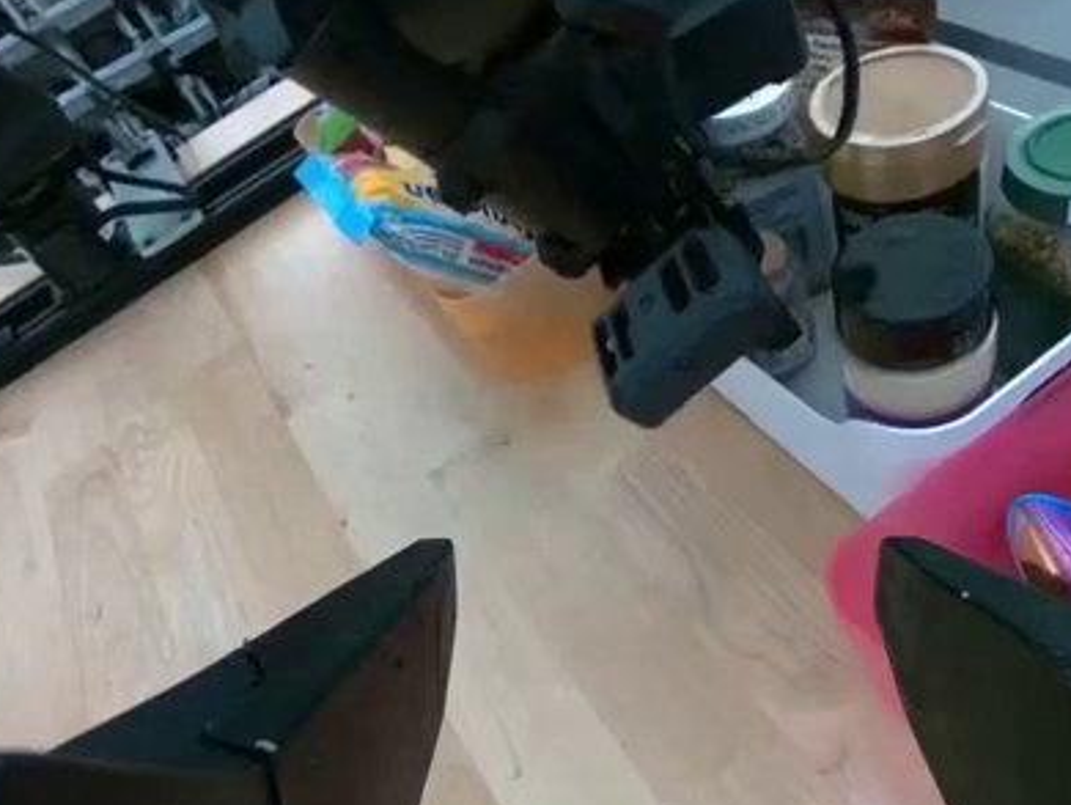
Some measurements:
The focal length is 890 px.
Estimate the small jar at x=913, y=278's real width, not how big it looks in the image.
1) 8.2 centimeters
2) 4.3 centimeters
3) 15.6 centimeters
Answer: 2
How long is the small jar at x=913, y=278, measured along its longest visible side?
1) 6.2 centimeters
2) 3.9 centimeters
3) 1.5 centimeters
4) 2.4 centimeters
Answer: 1
